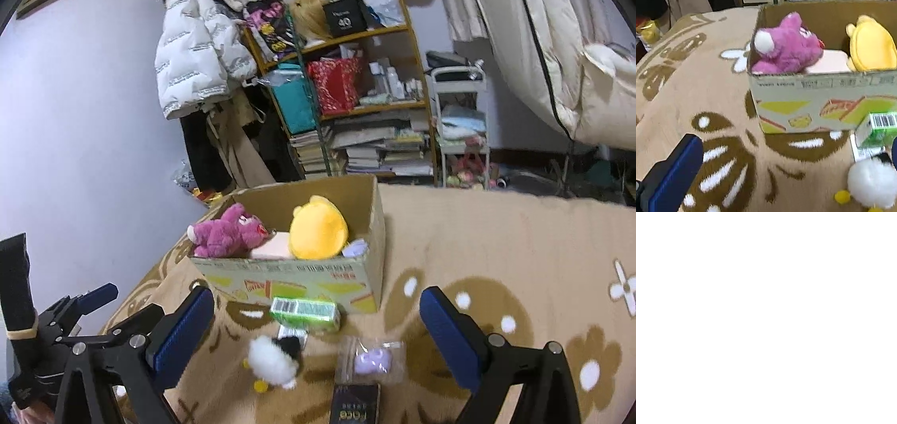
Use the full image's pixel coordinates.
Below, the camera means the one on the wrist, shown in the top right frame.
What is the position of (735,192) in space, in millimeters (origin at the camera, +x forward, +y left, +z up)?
(273, 40, -105)

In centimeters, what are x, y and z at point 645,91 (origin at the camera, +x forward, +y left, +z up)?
(42.2, 24.0, 2.0)

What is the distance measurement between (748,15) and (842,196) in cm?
44.9

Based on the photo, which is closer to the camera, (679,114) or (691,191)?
(691,191)

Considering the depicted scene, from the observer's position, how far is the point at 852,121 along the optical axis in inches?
10.98

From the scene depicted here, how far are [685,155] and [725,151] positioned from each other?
0.208 meters

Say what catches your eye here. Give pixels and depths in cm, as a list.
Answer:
- white fluffy duck toy [874, 185]: 21.3 cm
- cardboard box [855, 95]: 23.8 cm
- green carton [893, 126]: 23.3 cm
- yellow plush [872, 45]: 27.9 cm
- pink plush bear [782, 49]: 22.6 cm

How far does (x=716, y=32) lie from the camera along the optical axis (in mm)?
498

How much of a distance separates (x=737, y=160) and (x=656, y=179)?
0.720 feet

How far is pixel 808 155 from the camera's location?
28.9 centimetres

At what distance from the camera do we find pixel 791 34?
0.233 meters

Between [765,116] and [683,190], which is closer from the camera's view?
[683,190]

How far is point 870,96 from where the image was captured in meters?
0.238

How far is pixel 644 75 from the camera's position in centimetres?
45.2

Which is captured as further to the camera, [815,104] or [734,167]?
[734,167]

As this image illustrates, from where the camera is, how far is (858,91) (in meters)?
0.232

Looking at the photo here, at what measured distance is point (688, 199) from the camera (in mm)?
270

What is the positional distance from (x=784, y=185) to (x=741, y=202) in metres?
0.054
